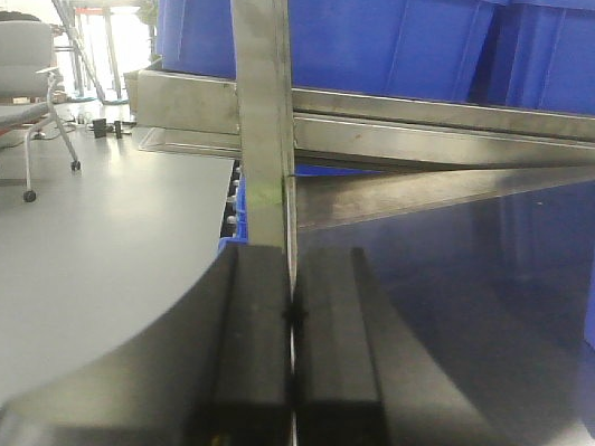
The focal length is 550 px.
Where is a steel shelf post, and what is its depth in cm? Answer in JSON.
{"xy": [263, 77], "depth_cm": 62.2}
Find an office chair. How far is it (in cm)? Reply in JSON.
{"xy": [0, 77], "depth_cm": 270.0}
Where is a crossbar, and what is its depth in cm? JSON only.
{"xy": [436, 123], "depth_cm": 70.6}
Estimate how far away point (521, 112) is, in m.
0.71
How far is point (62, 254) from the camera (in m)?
1.91
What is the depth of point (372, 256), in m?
0.47
